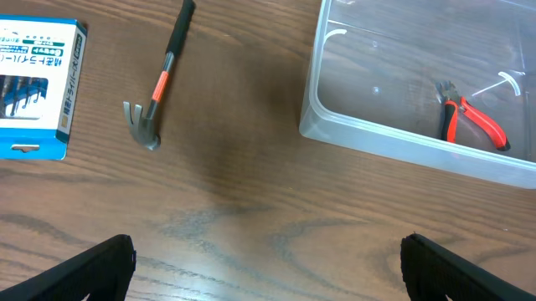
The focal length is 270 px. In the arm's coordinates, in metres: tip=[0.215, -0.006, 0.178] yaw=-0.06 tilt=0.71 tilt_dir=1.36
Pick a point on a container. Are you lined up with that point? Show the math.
Container: at (397, 45)
Where the gripper would land if lowered vertically: (243, 228)
Offset right in the image ≈ 0.192 m
Offset up in the image ≈ 0.231 m
Image right, in the arm's axes = (cos(yaw), sin(yaw)) = (cos(-0.06), sin(-0.06)) = (0.998, -0.060)
Image up, in the arm's axes = (-sin(yaw), cos(yaw)) = (0.060, 0.998)
Move = offset right · image right + offset up · image up = 0.192 · (0.998, -0.060) + 0.231 · (0.060, 0.998) = (0.205, 0.219) m
Target = tip + move = (0.215, -0.006) + (0.205, 0.219) = (0.420, 0.213) m
Distance to move = √(0.205² + 0.219²) = 0.300 m
Lined up (within 0.02 m)? 0.300 ≥ 0.02, so no
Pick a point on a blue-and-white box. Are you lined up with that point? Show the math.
Blue-and-white box: at (42, 41)
Where the gripper would land if lowered vertically: (243, 228)
Offset right in the image ≈ -0.214 m
Offset up in the image ≈ 0.183 m
Image right, in the arm's axes = (cos(yaw), sin(yaw)) = (cos(-0.06), sin(-0.06)) = (0.998, -0.060)
Image up, in the arm's axes = (-sin(yaw), cos(yaw)) = (0.060, 0.998)
Move = offset right · image right + offset up · image up = -0.214 · (0.998, -0.060) + 0.183 · (0.060, 0.998) = (-0.203, 0.195) m
Target = tip + move = (0.215, -0.006) + (-0.203, 0.195) = (0.012, 0.189) m
Distance to move = √((-0.203)² + 0.195²) = 0.281 m
Lined up (within 0.02 m)? 0.281 ≥ 0.02, so no
